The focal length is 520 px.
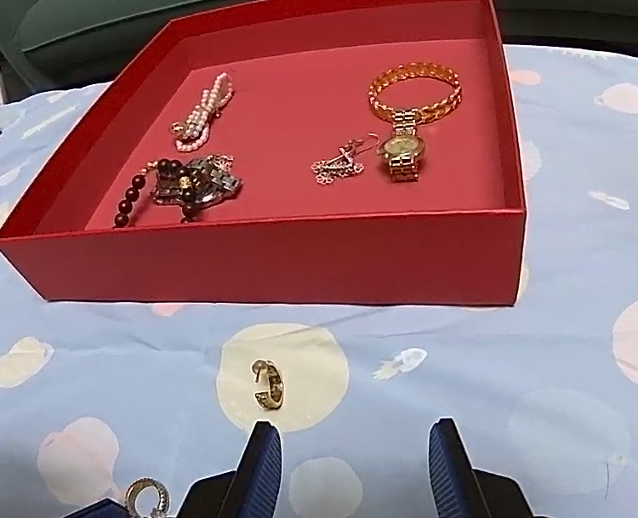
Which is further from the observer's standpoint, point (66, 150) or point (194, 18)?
point (194, 18)

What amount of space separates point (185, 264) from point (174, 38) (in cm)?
25.2

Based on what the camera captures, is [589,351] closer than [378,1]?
Yes

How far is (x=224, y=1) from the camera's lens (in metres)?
0.869

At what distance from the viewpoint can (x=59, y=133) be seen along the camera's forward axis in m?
0.391

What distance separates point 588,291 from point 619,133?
0.377ft

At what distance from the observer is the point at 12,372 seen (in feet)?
0.765

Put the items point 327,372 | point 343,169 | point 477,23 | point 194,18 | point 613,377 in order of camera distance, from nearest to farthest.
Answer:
point 613,377
point 327,372
point 343,169
point 477,23
point 194,18

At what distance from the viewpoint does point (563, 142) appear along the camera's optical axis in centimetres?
24.9

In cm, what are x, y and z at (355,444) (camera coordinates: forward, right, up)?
(17.0, 1.2, -6.3)

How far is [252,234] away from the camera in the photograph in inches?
7.37

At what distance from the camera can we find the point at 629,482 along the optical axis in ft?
0.442

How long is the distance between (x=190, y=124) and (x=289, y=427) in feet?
0.712

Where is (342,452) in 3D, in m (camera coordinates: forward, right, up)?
(0.170, 0.007, -0.065)

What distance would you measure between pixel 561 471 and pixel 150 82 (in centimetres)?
35.0

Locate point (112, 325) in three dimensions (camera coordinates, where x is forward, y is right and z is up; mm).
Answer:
(237, -99, -30)

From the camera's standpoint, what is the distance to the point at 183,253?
20.3cm

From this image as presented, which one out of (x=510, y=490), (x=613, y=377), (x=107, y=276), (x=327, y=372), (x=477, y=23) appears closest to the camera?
(x=510, y=490)

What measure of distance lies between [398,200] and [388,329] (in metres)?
0.073

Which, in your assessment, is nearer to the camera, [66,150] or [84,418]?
[84,418]

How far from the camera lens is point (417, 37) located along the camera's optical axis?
0.351m

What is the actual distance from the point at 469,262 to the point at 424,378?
0.044 meters

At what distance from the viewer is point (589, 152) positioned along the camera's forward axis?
0.788ft
